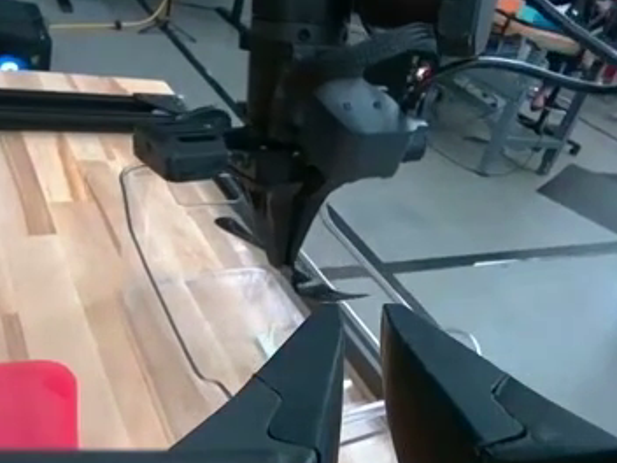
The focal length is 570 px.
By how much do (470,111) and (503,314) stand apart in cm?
203.5

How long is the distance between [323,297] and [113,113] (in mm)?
388

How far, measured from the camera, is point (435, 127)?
3.749m

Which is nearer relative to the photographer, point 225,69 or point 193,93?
point 193,93

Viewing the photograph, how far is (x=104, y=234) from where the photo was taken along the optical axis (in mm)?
522

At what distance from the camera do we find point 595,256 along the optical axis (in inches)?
108.55

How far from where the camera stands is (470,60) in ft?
0.953

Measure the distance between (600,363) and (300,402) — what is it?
2.281 meters

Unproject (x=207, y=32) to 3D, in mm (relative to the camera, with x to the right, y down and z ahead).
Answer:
(-761, -1505, 4333)

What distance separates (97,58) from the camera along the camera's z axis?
10.817 ft

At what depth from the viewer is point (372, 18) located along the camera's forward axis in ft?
0.962

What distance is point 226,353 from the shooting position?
0.437m

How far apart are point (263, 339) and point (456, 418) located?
0.405m

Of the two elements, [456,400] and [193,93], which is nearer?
[456,400]

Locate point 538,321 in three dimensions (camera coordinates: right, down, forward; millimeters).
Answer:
(886, 347, 2162)

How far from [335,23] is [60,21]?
12.809ft

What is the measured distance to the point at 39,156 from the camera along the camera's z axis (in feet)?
1.997

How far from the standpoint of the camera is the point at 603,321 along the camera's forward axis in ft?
7.490

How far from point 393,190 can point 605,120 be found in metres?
3.399

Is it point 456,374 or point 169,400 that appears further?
point 169,400

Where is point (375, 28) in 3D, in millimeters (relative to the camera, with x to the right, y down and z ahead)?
(35, -105, 296)

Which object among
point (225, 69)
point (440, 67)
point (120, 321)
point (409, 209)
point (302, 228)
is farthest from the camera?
point (225, 69)

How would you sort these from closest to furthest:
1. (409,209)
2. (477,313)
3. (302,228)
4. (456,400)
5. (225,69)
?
1. (456,400)
2. (302,228)
3. (477,313)
4. (409,209)
5. (225,69)
